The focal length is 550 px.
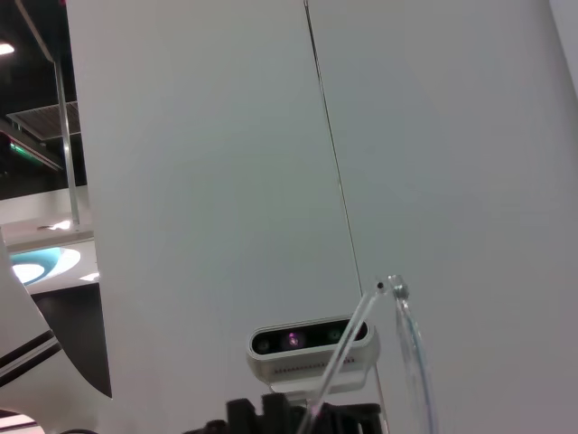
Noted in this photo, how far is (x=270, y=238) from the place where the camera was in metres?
0.824

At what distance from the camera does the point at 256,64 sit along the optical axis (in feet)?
2.853

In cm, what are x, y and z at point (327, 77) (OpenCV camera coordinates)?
(5.0, -22.1, 85.9)

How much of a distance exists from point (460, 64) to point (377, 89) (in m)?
0.133

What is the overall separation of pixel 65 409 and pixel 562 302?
663 millimetres

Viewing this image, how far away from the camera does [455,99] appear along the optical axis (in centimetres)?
84.1

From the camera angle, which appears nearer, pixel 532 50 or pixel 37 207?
pixel 532 50

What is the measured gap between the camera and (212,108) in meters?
0.861

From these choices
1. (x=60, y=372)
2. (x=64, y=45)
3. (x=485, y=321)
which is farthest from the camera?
(x=64, y=45)

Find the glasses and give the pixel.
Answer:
(355,324)

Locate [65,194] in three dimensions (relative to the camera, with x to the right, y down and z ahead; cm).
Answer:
(-168.0, -17.2, 403.2)

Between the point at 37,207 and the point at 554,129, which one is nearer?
the point at 554,129

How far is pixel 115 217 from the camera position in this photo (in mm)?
844

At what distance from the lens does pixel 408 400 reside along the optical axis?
30.70 inches

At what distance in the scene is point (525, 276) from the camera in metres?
0.796

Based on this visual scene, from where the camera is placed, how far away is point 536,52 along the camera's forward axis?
0.848 m

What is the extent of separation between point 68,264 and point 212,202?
312.0 centimetres

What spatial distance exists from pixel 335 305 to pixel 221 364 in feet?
0.616
